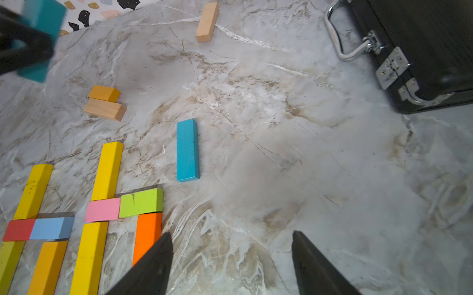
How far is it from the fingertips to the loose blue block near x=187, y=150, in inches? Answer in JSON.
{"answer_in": 6.8}
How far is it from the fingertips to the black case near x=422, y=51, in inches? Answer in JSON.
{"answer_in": 9.8}
